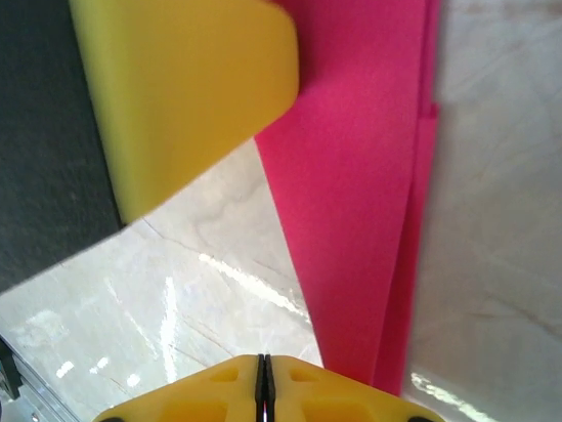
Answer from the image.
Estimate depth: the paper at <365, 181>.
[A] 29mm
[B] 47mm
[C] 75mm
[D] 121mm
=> [C]
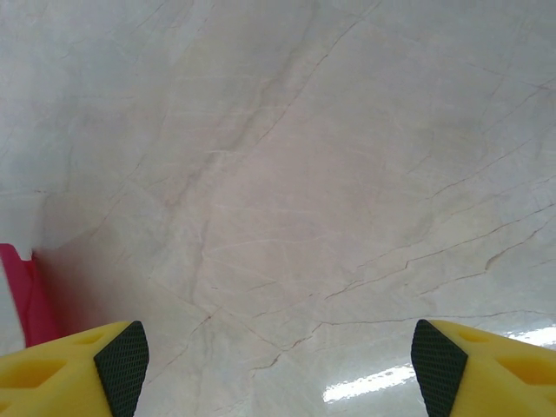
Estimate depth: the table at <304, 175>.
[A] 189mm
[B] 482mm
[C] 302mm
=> [A]
